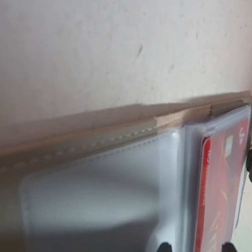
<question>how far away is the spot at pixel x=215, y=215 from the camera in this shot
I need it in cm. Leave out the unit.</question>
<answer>12.0</answer>
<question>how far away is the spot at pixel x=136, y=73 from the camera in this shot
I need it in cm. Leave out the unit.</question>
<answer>7.9</answer>
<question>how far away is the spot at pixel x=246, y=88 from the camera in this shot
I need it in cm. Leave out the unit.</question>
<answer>13.9</answer>
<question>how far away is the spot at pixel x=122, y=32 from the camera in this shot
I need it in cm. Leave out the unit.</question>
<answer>7.2</answer>
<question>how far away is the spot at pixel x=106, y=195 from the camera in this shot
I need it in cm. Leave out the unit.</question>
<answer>7.9</answer>
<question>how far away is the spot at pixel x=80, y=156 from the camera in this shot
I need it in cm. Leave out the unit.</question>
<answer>7.3</answer>
